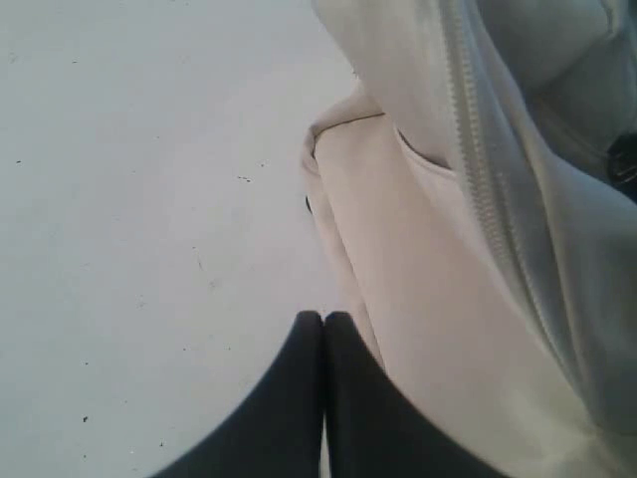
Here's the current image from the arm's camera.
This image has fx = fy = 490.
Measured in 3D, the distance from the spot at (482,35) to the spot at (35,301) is 24.7 centimetres.
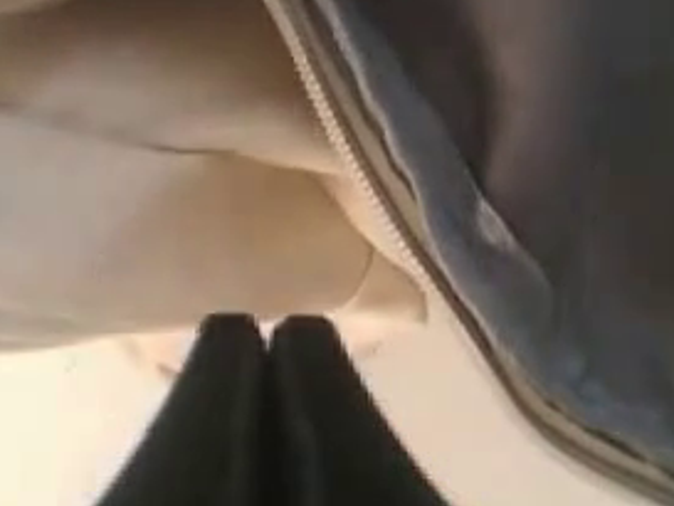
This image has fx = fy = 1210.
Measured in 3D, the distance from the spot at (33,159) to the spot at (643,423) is 12.2 centimetres.
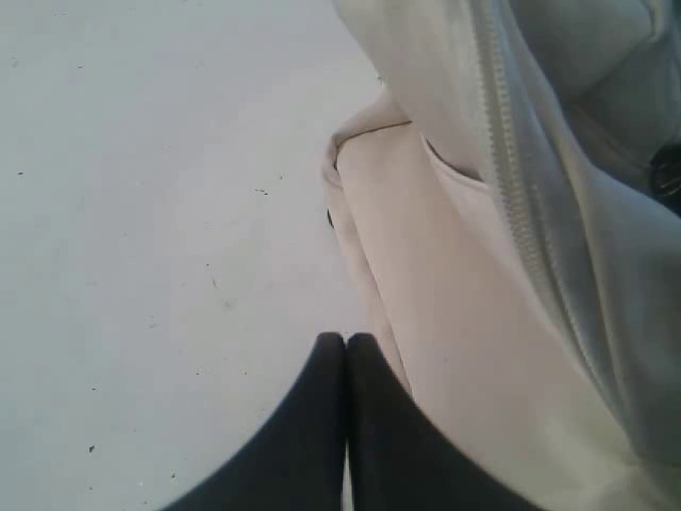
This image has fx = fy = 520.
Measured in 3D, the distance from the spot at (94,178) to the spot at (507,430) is 27.0 centimetres.
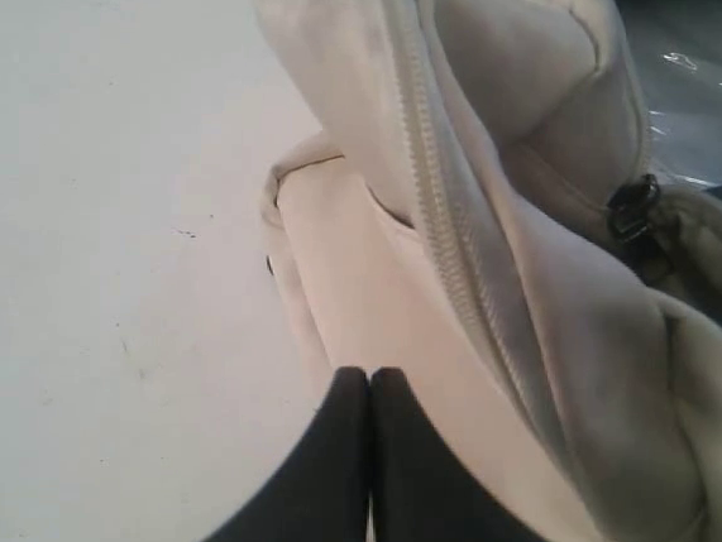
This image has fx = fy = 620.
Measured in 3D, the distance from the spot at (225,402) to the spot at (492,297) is 16.1 centimetres.
